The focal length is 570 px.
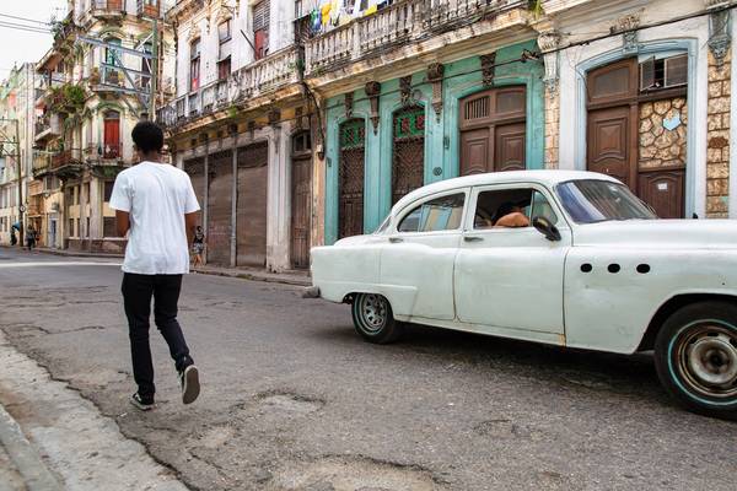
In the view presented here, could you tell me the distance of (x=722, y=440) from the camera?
3.20 meters

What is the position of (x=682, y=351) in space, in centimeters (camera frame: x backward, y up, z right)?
(-365, -68, 201)

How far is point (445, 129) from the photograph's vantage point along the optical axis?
12992mm

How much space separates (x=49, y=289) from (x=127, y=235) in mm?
9144

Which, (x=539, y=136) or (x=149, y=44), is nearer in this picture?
(x=539, y=136)

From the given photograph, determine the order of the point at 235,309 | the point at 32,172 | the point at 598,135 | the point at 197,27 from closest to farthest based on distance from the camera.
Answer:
the point at 235,309 < the point at 598,135 < the point at 197,27 < the point at 32,172

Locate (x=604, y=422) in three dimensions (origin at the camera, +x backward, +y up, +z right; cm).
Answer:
(-347, -108, 144)

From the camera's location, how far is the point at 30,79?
2099 inches

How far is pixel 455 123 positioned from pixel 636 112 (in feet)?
13.3

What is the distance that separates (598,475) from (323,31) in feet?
51.6

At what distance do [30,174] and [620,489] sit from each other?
2396 inches

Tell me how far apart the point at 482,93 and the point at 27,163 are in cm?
5441

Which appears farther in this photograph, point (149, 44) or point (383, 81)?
point (149, 44)

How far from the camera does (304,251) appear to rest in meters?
17.4

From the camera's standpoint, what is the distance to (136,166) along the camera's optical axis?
3615mm

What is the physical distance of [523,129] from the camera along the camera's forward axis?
11.6m

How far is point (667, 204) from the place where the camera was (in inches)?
376

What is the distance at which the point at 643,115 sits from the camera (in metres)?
9.77

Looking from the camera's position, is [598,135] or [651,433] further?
[598,135]

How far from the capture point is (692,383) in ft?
11.8

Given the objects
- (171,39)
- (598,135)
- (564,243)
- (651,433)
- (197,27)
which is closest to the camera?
(651,433)

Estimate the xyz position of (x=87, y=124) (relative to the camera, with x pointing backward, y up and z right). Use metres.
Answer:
(-38.66, 8.20, -19.03)

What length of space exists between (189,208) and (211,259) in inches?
760
